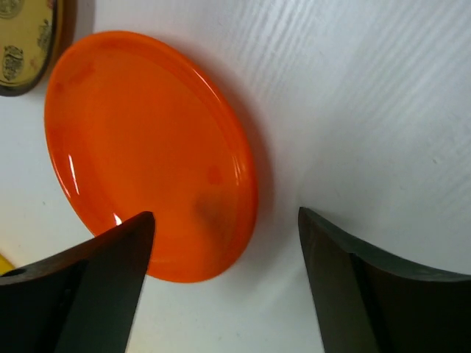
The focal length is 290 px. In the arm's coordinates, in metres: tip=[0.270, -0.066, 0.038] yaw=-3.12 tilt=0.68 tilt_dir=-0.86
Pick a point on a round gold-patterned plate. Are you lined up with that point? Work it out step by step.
Round gold-patterned plate: pixel (30, 22)
Spot straight below the gripper: (233, 210)
Gap right in the image ≈ -0.133 m
Gap up in the image ≈ 0.099 m
Image right, in the arm's axes = (cos(yaw), sin(yaw)) = (cos(-3.12), sin(-3.12)) = (-1.000, -0.022)
Image up, in the arm's axes = (-sin(yaw), cos(yaw)) = (0.022, -1.000)
Move = gap right * image right + gap up * image up = -0.133 * (-1.000, -0.022) + 0.099 * (0.022, -1.000) = (0.135, -0.096) m
Target = tip + move = (0.270, -0.066) + (0.135, -0.096) = (0.405, -0.162) m
Distance to move = sqrt(0.135^2 + (-0.096)^2) = 0.166 m
Lined up (within 0.02 m)? 0.166 >= 0.02, so no
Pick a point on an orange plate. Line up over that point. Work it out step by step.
Orange plate: pixel (144, 135)
Spot straight below the gripper: (233, 210)
Gap right in the image ≈ -0.058 m
Gap up in the image ≈ 0.034 m
Image right, in the arm's axes = (cos(yaw), sin(yaw)) = (cos(-3.12), sin(-3.12)) = (-1.000, -0.022)
Image up, in the arm's axes = (-sin(yaw), cos(yaw)) = (0.022, -1.000)
Move = gap right * image right + gap up * image up = -0.058 * (-1.000, -0.022) + 0.034 * (0.022, -1.000) = (0.059, -0.033) m
Target = tip + move = (0.270, -0.066) + (0.059, -0.033) = (0.329, -0.099) m
Distance to move = sqrt(0.059^2 + (-0.033)^2) = 0.068 m
Lined up before the move (within 0.02 m)? 0.068 >= 0.02, so no
